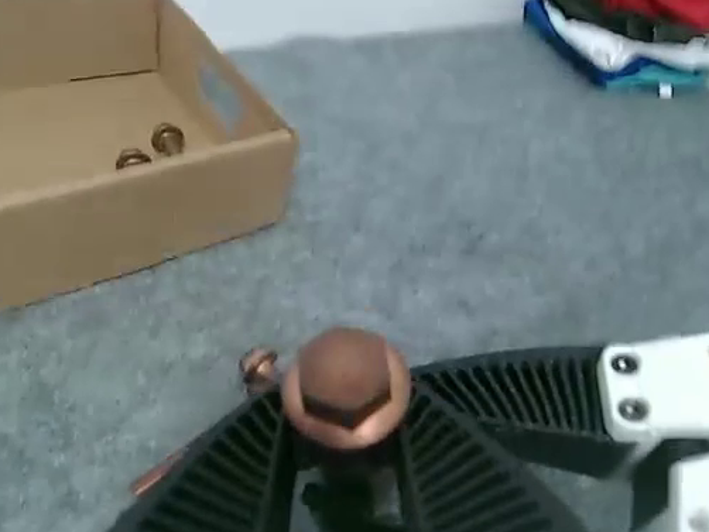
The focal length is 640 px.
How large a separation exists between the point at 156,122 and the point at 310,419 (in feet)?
1.259

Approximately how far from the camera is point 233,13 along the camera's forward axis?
1.727 ft

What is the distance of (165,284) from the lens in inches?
13.84

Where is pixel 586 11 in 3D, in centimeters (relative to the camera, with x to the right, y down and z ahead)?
(22.6, -24.7, 61.7)

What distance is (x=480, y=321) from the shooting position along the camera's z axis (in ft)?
1.231

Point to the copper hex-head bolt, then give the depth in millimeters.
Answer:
[345,387], 101 millimeters

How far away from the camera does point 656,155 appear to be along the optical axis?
1.796 ft

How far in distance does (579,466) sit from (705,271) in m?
0.378

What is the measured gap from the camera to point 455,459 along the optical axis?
9.3cm

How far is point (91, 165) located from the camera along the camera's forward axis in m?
0.403

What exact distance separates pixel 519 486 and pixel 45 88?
455mm

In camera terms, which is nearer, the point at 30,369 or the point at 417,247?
the point at 30,369

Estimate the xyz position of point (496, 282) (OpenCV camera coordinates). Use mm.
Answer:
(90, 11, 400)

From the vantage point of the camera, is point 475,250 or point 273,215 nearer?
point 273,215

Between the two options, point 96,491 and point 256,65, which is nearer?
point 96,491

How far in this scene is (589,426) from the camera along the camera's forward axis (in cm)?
12.7

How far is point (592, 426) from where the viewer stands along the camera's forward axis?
127mm

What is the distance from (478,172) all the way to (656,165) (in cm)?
17.5
